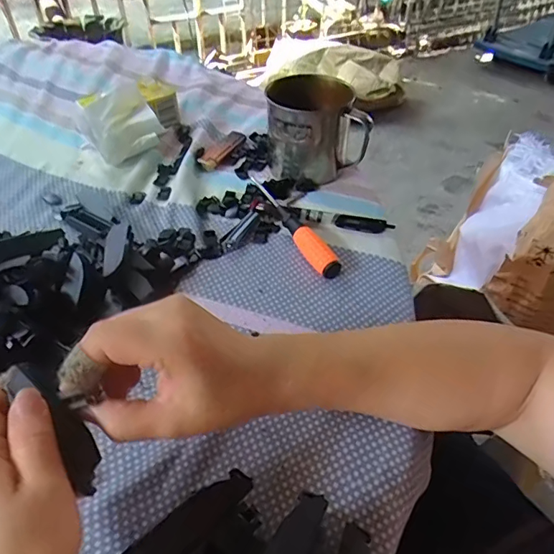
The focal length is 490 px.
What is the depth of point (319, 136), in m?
0.478
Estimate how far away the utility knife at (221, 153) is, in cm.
57.6
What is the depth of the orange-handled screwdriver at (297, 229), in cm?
46.4
